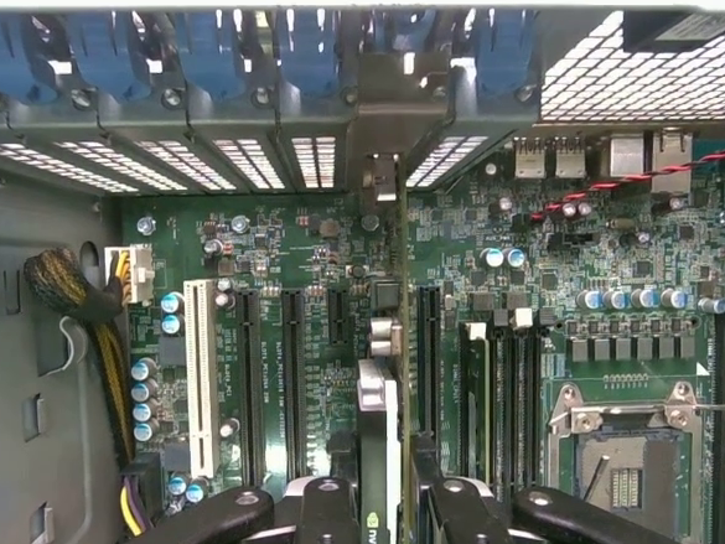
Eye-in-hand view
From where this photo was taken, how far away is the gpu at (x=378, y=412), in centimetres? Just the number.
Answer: 15.2
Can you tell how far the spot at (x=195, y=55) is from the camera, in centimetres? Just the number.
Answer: 9.9
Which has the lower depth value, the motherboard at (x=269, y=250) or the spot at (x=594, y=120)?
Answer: spot at (x=594, y=120)
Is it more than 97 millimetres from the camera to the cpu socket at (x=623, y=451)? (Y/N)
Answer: Y
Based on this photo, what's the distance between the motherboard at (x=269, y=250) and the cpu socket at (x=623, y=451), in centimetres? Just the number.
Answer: 19.2
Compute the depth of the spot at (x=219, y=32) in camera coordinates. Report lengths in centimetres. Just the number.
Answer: 9.7
